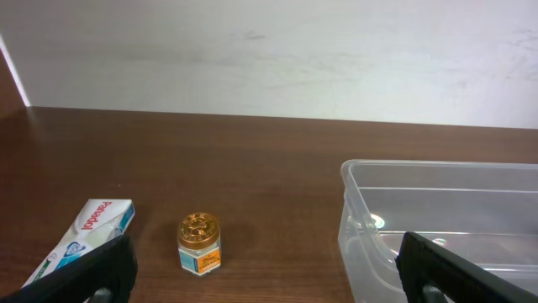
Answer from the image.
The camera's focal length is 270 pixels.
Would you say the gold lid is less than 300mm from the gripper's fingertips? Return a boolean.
true
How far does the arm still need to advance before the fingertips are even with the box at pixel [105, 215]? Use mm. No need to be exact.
161mm
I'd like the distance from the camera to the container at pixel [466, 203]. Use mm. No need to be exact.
309mm
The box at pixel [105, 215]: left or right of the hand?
left
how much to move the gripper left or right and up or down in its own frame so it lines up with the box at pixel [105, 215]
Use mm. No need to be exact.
178mm to the left, then 118mm down
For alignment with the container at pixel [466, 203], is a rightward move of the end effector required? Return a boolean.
true
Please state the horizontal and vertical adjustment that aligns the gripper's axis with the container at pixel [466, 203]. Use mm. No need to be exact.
224mm to the right, then 116mm down
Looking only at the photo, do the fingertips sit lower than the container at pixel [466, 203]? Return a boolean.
true
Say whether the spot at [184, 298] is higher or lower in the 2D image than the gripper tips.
lower
